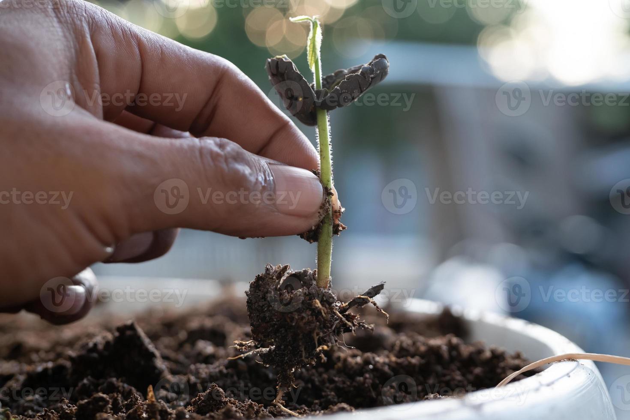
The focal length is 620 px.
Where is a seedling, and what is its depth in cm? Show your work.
Position in the image: (308, 293)
Endpoints: (289, 413), (317, 19)
Span in pixels = √((317 - 289)² + (413 - 19)²) = 395 px
Real span ≈ 11.3 cm
Distance from the camera = focal length × real span / span in pixels = 620 × 11.3 / 395 = 17.7 cm
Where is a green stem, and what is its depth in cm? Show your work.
Position in the image: (322, 151)
Endpoints: (310, 17), (328, 284)
Span in pixels = √((328 - 310)² + (284 - 17)²) = 268 px
Real span ≈ 8.0 cm
Distance from the camera = focal length × real span / span in pixels = 620 × 8.0 / 268 = 18.5 cm
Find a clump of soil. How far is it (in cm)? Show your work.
Position in the image: (297, 319)
Endpoints: (237, 342), (382, 289)
Span in pixels = √((382 - 237)² + (342 - 289)²) = 154 px
Real span ≈ 4.3 cm
Distance from the camera = focal length × real span / span in pixels = 620 × 4.3 / 154 = 17.3 cm
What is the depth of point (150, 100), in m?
0.213
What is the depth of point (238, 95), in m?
0.224
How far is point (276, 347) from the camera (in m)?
0.175
